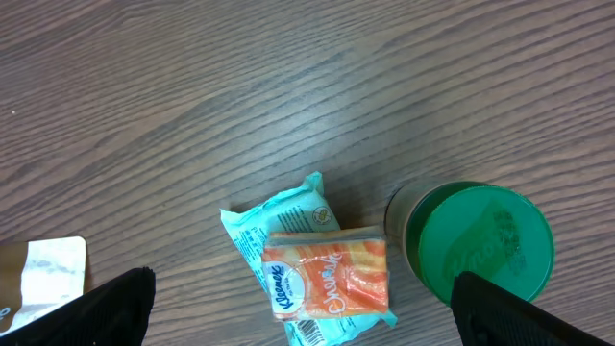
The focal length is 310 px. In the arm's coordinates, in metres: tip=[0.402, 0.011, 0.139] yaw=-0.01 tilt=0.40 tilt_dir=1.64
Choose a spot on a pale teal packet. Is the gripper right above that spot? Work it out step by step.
Pale teal packet: pixel (295, 211)
Spot straight below the gripper: (311, 219)
Gap right in the picture: about -0.011 m
Gap up in the picture: about 0.005 m
Picture right, in the arm's axes = (cos(yaw), sin(yaw)) = (cos(-0.01), sin(-0.01)) = (1.000, -0.010)
Picture up, in the arm's axes = (-sin(yaw), cos(yaw)) = (0.010, 1.000)
Move = gap right * picture right + gap up * picture up = -0.011 * (1.000, -0.010) + 0.005 * (0.010, 1.000) = (-0.011, 0.005) m
Target = tip + move = (0.402, 0.011) + (-0.011, 0.005) = (0.391, 0.016) m
Length of the move = sqrt((-0.011)^2 + 0.005^2) = 0.012 m
Lined up (within 0.02 m)? 0.012 < 0.02, so yes
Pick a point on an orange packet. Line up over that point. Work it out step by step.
Orange packet: pixel (323, 267)
Spot straight below the gripper: (311, 219)
Gap right in the picture: about 0.007 m
Gap up in the picture: about -0.025 m
Picture right, in the arm's axes = (cos(yaw), sin(yaw)) = (cos(-0.01), sin(-0.01)) = (1.000, -0.010)
Picture up, in the arm's axes = (-sin(yaw), cos(yaw)) = (0.010, 1.000)
Move = gap right * picture right + gap up * picture up = 0.007 * (1.000, -0.010) + (-0.025) * (0.010, 1.000) = (0.007, -0.025) m
Target = tip + move = (0.402, 0.011) + (0.007, -0.025) = (0.409, -0.014) m
Length of the move = sqrt(0.007^2 + (-0.025)^2) = 0.026 m
Lined up already (within 0.02 m)? 0.026 >= 0.02, so no
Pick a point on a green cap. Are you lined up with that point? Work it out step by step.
Green cap: pixel (485, 234)
Spot straight below the gripper: (311, 219)
Gap right in the picture: about 0.086 m
Gap up in the picture: about 0.003 m
Picture right, in the arm's axes = (cos(yaw), sin(yaw)) = (cos(-0.01), sin(-0.01)) = (1.000, -0.010)
Picture up, in the arm's axes = (-sin(yaw), cos(yaw)) = (0.010, 1.000)
Move = gap right * picture right + gap up * picture up = 0.086 * (1.000, -0.010) + 0.003 * (0.010, 1.000) = (0.086, 0.002) m
Target = tip + move = (0.402, 0.011) + (0.086, 0.002) = (0.488, 0.013) m
Length of the move = sqrt(0.086^2 + 0.002^2) = 0.086 m
Lined up (within 0.02 m)? 0.086 >= 0.02, so no
